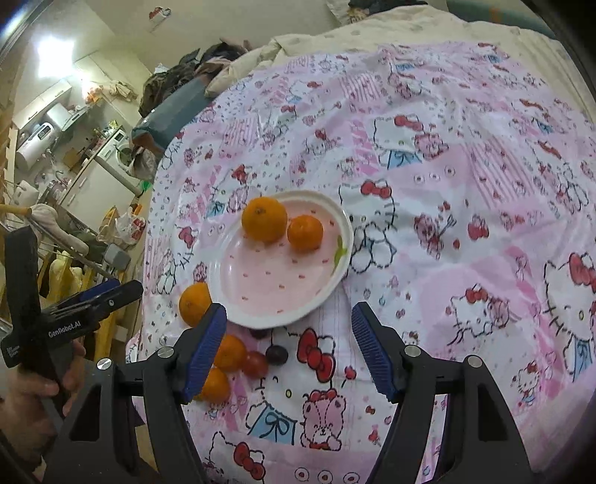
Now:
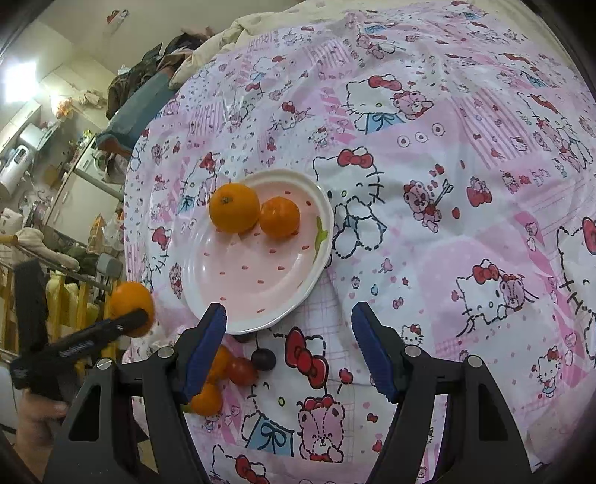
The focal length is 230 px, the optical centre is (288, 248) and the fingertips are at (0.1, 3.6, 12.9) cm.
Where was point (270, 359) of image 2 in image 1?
[282, 354]
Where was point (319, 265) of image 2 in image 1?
[336, 277]
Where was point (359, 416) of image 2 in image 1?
[359, 408]
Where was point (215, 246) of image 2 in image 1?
[241, 251]
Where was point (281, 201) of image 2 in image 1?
[308, 219]
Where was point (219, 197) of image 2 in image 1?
[254, 207]
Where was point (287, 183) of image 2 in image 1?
[314, 204]
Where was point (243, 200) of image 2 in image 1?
[274, 214]
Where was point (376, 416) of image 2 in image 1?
[373, 409]
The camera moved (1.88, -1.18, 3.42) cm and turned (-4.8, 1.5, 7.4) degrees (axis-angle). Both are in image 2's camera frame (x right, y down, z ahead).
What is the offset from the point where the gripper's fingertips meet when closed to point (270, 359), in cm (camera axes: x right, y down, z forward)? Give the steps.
Match in image 1: (282, 354)
Lens distortion: small
Corrected for the turn = (282, 354) rotated by (4.8, -1.5, -7.4) degrees = (288, 332)
Disparity in y = 332 − 359 = -27 px
Pixels from centre = 332 − 248 = 84 px
Depth = (focal length × move down − pixels from centre × move ahead) ÷ disparity = (230 × (-1.18) − 84 × 3.42) ÷ (-27) = (-271.4 − 287.28) ÷ (-27) = -558.68 ÷ (-27) = 20.7 cm
Right of the camera ≈ -1.8 cm
Down from the camera ≈ 10.9 cm
Offset = (right, down, depth) − fingertips = (-1.8, 10.9, 20.7) − (0.1, 3.6, 12.9) = (-1.9, 7.3, 7.8) cm
Would closing now pinch that exact spot? no
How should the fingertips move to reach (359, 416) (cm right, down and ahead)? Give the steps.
Match in image 1: (359, 408)
Lens distortion: too large to triangulate
Estimated depth ≈ 13.4 cm
Right of the camera ≈ 5.4 cm
Down from the camera ≈ 12.8 cm
Offset = (right, down, depth) − fingertips = (5.4, 12.8, 13.4) − (0.1, 3.6, 12.9) = (5.3, 9.2, 0.5) cm
Would closing now pinch that exact spot? no
